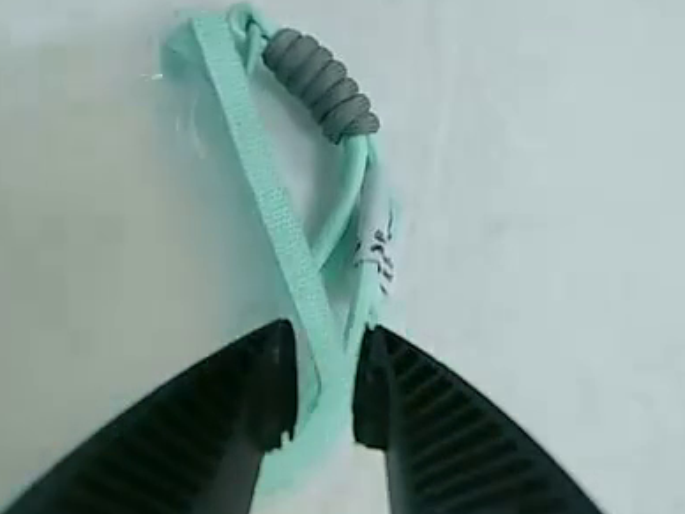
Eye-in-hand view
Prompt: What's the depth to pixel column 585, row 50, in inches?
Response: 10.2 in.

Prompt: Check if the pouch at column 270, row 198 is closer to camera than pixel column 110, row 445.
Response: Nope.

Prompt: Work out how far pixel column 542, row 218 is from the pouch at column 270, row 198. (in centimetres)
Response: 8.4 cm.

